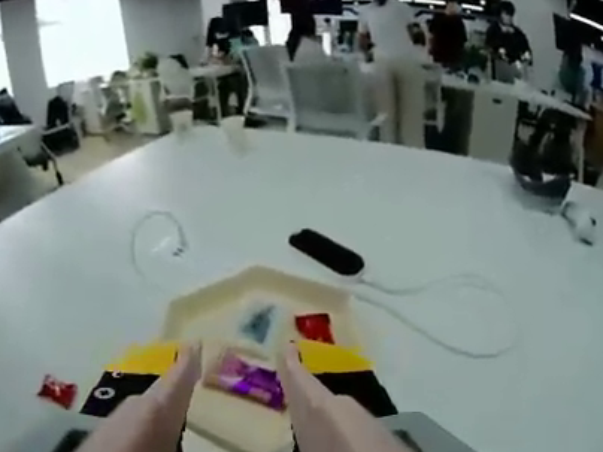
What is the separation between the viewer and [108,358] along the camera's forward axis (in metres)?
0.28

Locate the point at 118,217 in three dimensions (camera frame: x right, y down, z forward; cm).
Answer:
(-34.1, -1.2, 52.3)

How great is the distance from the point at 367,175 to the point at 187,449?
0.59 m

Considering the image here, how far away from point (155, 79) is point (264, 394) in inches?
153.23

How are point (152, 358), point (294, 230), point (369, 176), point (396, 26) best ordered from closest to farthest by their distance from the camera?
point (152, 358)
point (294, 230)
point (369, 176)
point (396, 26)

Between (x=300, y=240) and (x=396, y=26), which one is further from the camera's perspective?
(x=396, y=26)

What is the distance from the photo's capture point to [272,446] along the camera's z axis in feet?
0.72

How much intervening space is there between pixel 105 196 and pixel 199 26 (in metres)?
6.70

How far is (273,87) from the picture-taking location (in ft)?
6.78

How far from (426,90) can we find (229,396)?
243.1 cm

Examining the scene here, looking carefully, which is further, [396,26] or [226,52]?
[226,52]

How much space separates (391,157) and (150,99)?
3.55 metres

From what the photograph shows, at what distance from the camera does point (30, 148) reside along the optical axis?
163.2 centimetres

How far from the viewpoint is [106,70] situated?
4.12 meters

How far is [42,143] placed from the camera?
1.64 metres

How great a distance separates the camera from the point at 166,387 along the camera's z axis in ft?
0.23

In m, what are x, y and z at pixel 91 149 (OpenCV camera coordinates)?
(-2.611, -0.935, 3.254)

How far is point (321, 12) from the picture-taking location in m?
2.27

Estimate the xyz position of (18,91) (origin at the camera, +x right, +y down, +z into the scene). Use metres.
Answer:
(-3.954, -1.878, 2.833)

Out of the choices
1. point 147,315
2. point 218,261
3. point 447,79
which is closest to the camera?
point 147,315

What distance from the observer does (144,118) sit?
3526mm

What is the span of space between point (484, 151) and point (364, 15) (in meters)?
1.41

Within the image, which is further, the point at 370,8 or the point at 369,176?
the point at 370,8
